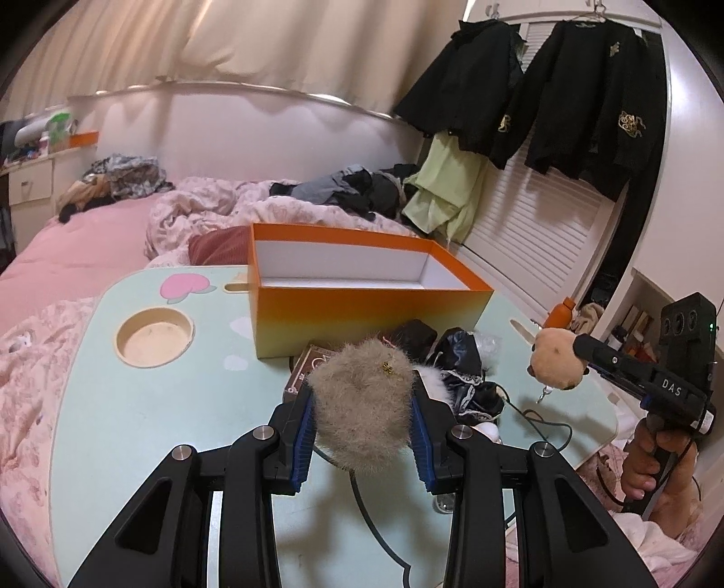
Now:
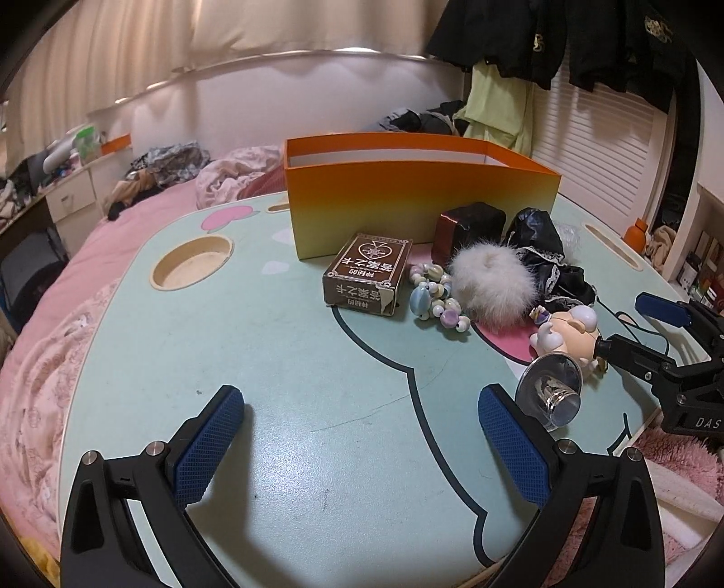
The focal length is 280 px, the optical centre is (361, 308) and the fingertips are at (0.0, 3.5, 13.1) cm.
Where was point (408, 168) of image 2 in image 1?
[363, 295]
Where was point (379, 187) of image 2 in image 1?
[335, 309]
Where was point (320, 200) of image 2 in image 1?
[284, 315]
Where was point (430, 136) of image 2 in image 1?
[383, 231]
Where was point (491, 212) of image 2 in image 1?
[426, 333]
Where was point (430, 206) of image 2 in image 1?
[375, 322]
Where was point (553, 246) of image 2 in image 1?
[472, 369]
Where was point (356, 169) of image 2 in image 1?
[319, 295]
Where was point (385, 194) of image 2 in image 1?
[339, 314]
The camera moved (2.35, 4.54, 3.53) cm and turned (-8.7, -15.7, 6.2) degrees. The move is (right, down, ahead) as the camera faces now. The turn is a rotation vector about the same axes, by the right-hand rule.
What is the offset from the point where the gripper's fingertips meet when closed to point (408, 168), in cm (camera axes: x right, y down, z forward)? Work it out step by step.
Match in image 1: (363, 295)
Lens distortion: too large to triangulate
Estimated depth ~ 16.0 cm
Right of the camera ~ 3.0 cm
Down from the camera ~ -8.9 cm
Offset = (right, down, depth) - fingertips = (3.0, -8.9, 16.0) - (0.0, 3.5, 13.1) = (3.0, -12.4, 2.9) cm
Is that point where the fingertips would close? no
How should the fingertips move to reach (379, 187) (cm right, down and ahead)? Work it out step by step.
Match in image 1: (335, 309)
Lens distortion: too large to triangulate
Estimated depth ~ 16.6 cm
Right of the camera ~ 1.2 cm
Down from the camera ~ -7.6 cm
Offset = (right, down, depth) - fingertips = (1.2, -7.6, 16.6) - (0.0, 3.5, 13.1) = (1.2, -11.1, 3.5) cm
Is that point where the fingertips would close? no
